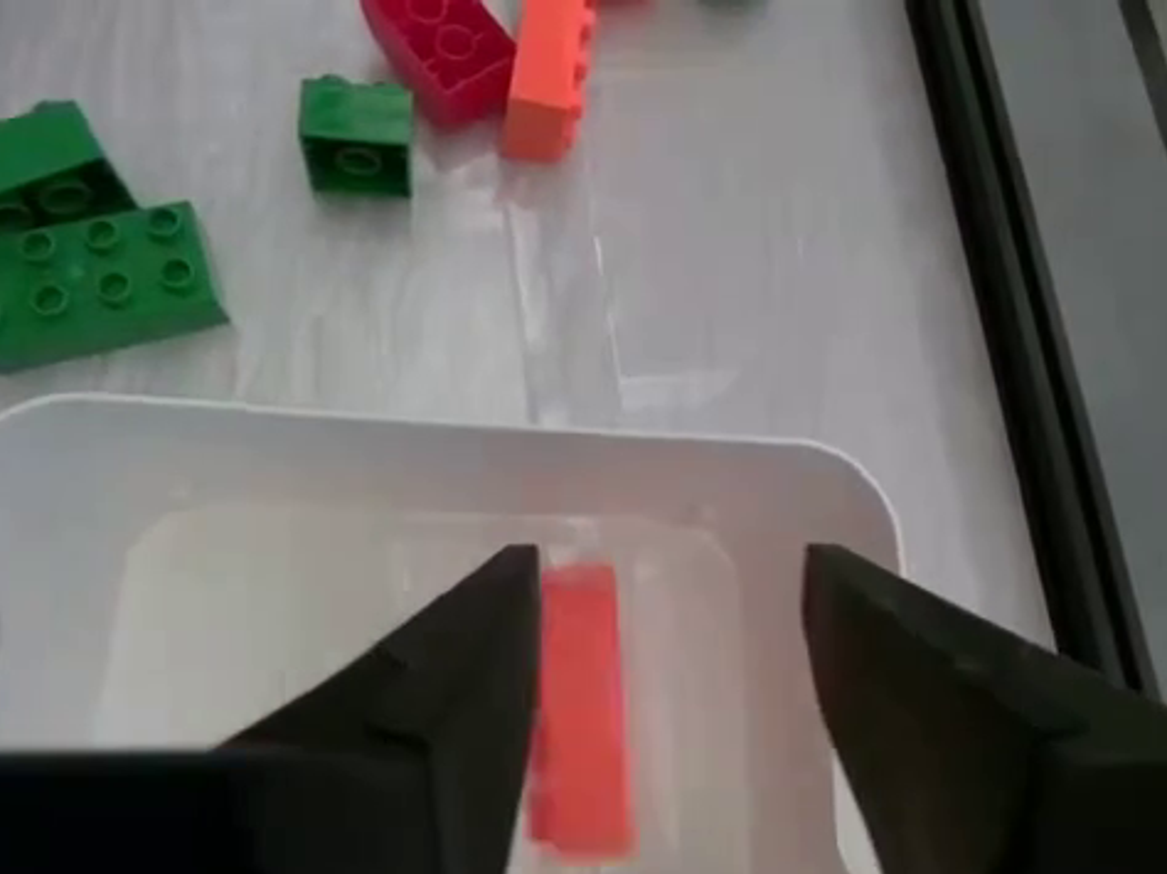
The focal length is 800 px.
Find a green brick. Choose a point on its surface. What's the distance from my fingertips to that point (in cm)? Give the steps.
Where the fingertips would meet: pixel (677, 582), depth ~ 10.9 cm
Green brick: pixel (358, 119), depth ~ 23.8 cm
Forward = object depth - fingertip depth = 23.8 - 10.9 = 12.9 cm
Right of the fingertips ~ -8.3 cm
Down from the fingertips ~ -11.6 cm
Distance = sqrt(forward**2 + right**2 + down**2) = sqrt(12.9**2 + (-8.3)**2 + (-11.6)**2) = 19.2 cm
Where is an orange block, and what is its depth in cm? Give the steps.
Position in the image: (528, 144)
Edges: (513, 74), (582, 84)
Apparent size = sqrt((582 - 513)**2 + (84 - 74)**2) = 70 px
Physical size ~ 2.2 cm
Distance = focal length * physical size / apparent size = 800 * 2.2 / 70 = 25.1 cm
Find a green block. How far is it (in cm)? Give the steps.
Position in the image: (84, 286)
Edges: (70, 225), (96, 350)
Apparent size = sqrt((96 - 70)**2 + (350 - 225)**2) = 128 px
Physical size ~ 3.5 cm
Distance = focal length * physical size / apparent size = 800 * 3.5 / 128 = 21.9 cm
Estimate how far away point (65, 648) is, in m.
0.217
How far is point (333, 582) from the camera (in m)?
0.234
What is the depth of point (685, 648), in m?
0.249
